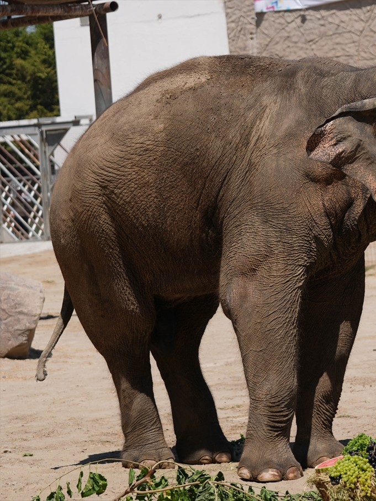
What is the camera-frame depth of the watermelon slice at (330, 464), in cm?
909.0
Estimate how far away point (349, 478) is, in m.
8.234
